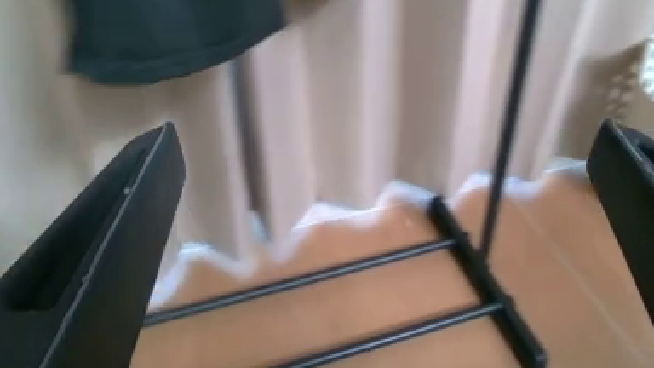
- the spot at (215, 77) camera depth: 0.845 m
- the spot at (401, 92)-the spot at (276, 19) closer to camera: the spot at (276, 19)
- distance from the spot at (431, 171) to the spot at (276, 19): 0.663 m
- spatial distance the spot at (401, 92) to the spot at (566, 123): 0.399 m
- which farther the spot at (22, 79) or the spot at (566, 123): the spot at (566, 123)
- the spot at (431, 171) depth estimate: 1.162 m
